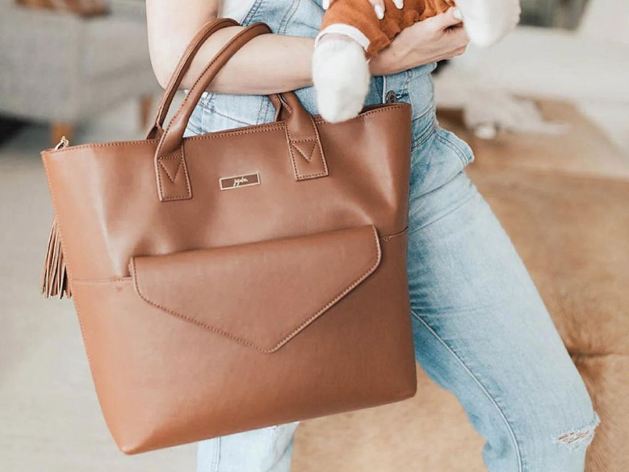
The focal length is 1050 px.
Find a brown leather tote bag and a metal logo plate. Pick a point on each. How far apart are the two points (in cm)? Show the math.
Brown leather tote bag: at (237, 265), depth ≈ 111.5 cm
Metal logo plate: at (239, 181), depth ≈ 113.5 cm
Offset across the image ≈ 9.0 cm
Depth offset = 113.5 − 111.5 = 2.0 cm
Straight-line distance = √(offset across the image² + depth offset²) = √(9.0² + 2.0²) = 9.2 cm
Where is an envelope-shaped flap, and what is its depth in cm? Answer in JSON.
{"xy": [260, 284], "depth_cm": 112.5}
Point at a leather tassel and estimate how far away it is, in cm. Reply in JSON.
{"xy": [54, 268], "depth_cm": 120.0}
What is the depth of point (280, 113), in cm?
116.9
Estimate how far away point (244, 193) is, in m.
1.14
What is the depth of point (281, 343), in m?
1.14
